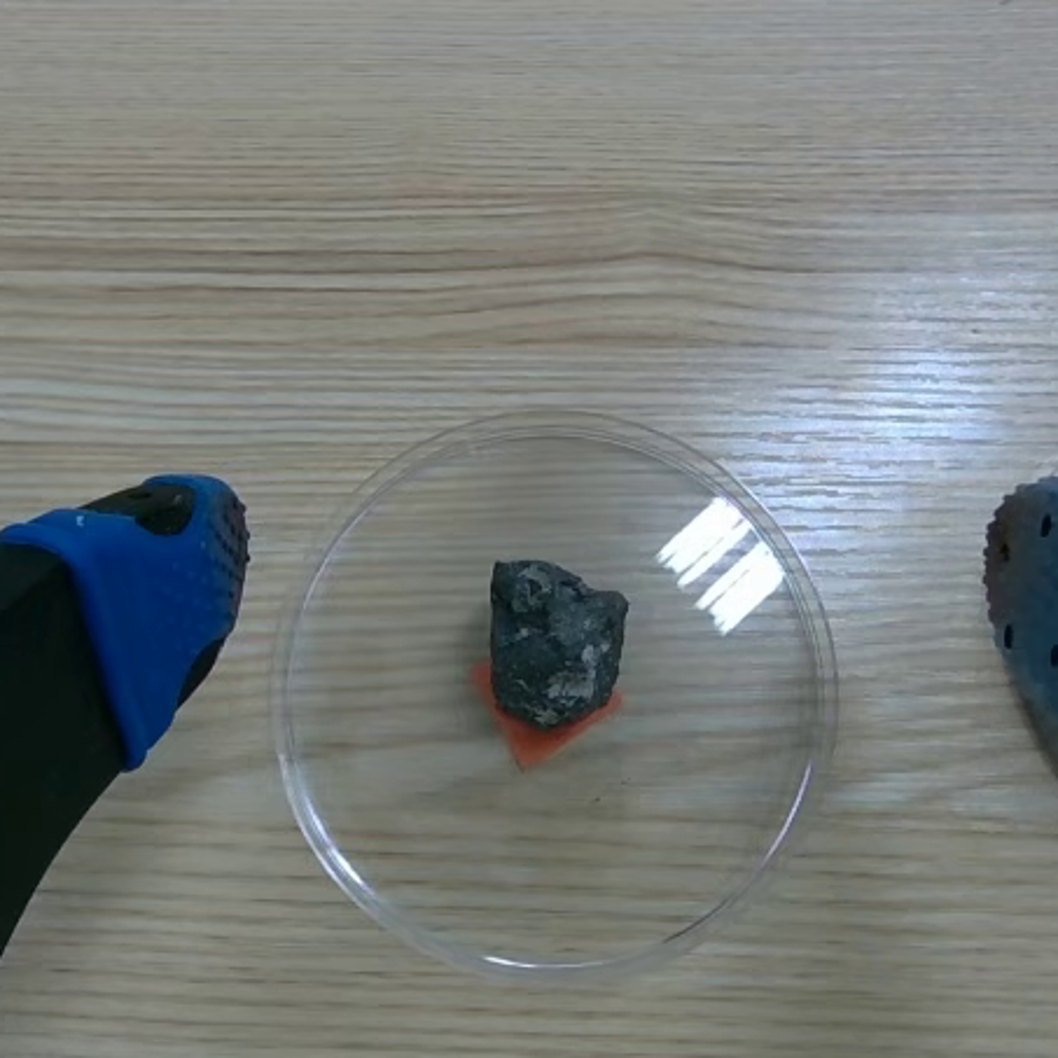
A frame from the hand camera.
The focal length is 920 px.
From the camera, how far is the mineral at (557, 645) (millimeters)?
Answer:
Its depth is about 145 millimeters.
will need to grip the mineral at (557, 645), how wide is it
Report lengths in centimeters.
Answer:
roughly 2.2 centimeters
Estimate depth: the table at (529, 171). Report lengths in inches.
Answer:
That's 7.7 inches.
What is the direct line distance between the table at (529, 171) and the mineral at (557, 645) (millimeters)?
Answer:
Estimated: 106 millimeters.
